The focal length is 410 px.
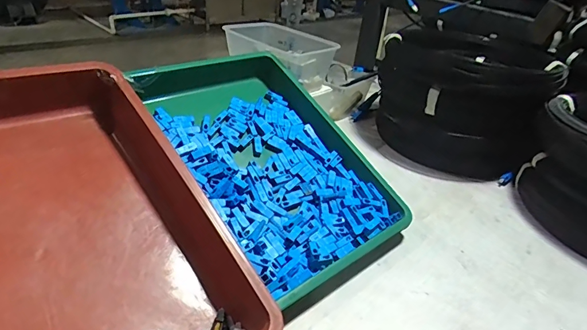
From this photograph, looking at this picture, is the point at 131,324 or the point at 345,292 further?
the point at 345,292

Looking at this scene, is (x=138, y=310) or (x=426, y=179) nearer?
(x=138, y=310)

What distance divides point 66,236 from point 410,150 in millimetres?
498

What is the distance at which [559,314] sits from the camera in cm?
41.1

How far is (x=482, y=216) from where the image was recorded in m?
0.542

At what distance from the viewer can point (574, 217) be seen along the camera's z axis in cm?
48.6

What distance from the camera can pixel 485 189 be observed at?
1.962 feet

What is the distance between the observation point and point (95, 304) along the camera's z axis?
0.332 m

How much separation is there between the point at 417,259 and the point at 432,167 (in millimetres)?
225

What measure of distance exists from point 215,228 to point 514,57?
656mm

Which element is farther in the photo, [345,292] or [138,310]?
[345,292]

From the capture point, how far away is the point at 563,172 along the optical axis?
19.47 inches

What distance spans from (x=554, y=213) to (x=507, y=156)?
111mm

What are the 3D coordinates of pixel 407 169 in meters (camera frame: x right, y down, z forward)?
(0.177, 0.008, 0.631)

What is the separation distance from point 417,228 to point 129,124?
36.3cm

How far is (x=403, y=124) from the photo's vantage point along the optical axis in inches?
24.97

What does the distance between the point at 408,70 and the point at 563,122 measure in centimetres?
21.3

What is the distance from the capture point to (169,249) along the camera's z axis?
1.260ft

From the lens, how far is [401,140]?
0.660 meters

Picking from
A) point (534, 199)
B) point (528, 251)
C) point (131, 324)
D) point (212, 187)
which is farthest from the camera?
point (534, 199)

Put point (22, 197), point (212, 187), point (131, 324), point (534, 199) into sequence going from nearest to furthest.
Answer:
point (131, 324) < point (22, 197) < point (212, 187) < point (534, 199)

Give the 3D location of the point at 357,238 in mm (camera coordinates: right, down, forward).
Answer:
(71, 82, 453)

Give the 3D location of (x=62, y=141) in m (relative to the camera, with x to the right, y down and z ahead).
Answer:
(-0.237, -0.024, 0.416)
